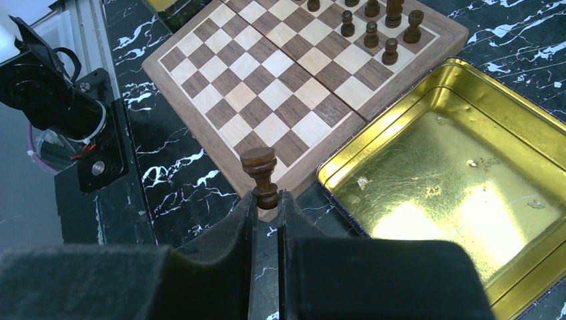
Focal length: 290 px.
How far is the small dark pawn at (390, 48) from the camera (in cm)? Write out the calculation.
Physical size ≈ 2.8 cm
Edge pixels: (390, 38), (390, 65)
Apparent size = 65 - 38 = 27 px
Depth = focal length × physical size / apparent size = 290 × 2.8 / 27 = 30.1 cm
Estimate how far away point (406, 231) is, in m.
0.264
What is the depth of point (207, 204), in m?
0.330
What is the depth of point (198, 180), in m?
0.344
